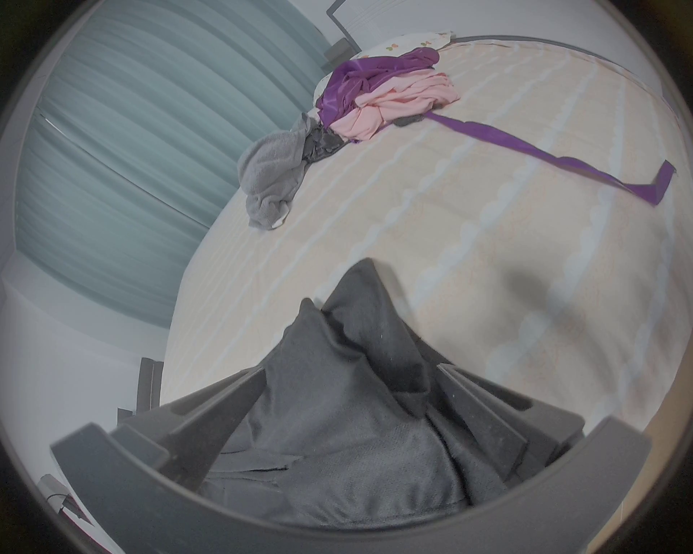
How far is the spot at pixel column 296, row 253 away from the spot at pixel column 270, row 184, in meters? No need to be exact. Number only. 0.18
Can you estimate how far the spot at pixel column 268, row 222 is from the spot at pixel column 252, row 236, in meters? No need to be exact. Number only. 0.12
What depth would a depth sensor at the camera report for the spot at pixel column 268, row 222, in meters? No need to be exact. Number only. 0.32
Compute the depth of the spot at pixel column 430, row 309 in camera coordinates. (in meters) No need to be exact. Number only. 0.13
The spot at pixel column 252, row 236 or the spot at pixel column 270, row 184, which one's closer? spot at pixel column 270, row 184
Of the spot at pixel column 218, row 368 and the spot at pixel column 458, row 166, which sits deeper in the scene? spot at pixel column 218, row 368
